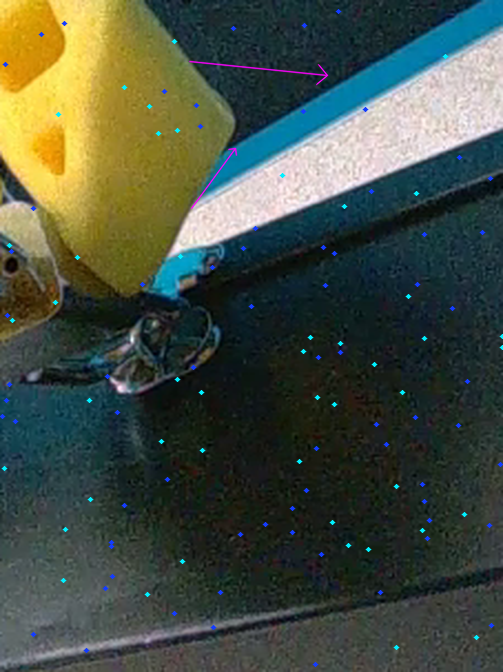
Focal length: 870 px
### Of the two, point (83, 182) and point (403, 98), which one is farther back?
point (403, 98)

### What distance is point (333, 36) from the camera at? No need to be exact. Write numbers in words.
seventy-two centimetres

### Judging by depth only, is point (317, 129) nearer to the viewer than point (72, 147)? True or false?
false

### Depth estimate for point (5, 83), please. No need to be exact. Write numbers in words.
eleven centimetres

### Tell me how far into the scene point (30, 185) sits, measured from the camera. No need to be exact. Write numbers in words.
ten centimetres

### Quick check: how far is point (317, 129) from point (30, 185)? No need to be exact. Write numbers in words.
sixty-three centimetres

